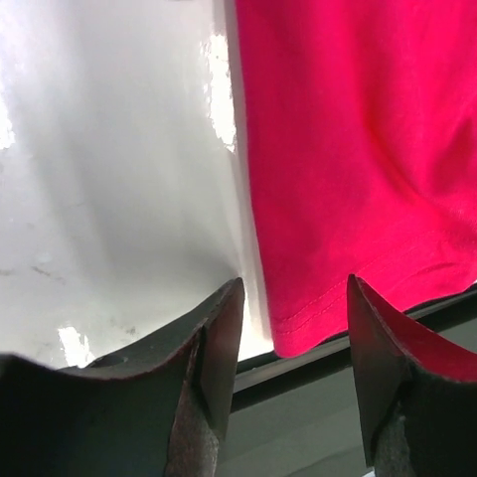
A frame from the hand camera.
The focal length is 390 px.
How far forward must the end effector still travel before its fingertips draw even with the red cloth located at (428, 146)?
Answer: The approach depth from the fingertips to the red cloth located at (428, 146) is about 4.0 cm.
